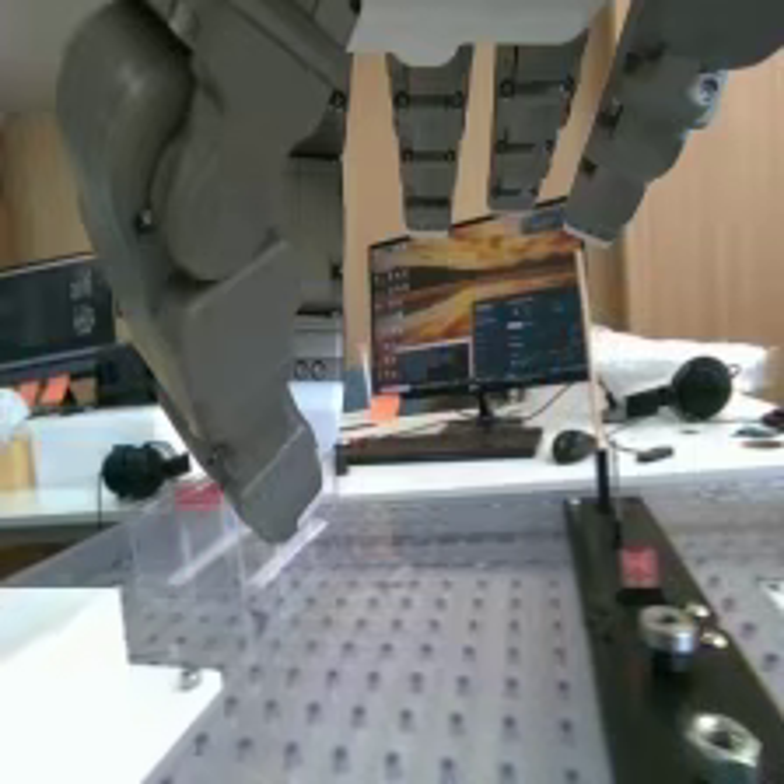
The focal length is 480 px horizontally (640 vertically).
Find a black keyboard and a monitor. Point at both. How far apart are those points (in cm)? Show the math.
Black keyboard: pixel (460, 439), depth: about 107.3 cm
Monitor: pixel (495, 302), depth: about 114.8 cm
Gap in the image plane: about 25.8 cm
Depth gap = 114.8 - 107.3 = 7.5 cm
Total distance = sqrt(gap in the image plane^2 + depth gap^2) = sqrt(25.8^2 + 7.5^2) = 26.9 cm
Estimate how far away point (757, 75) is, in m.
2.23
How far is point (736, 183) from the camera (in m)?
2.27
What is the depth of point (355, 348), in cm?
299.6
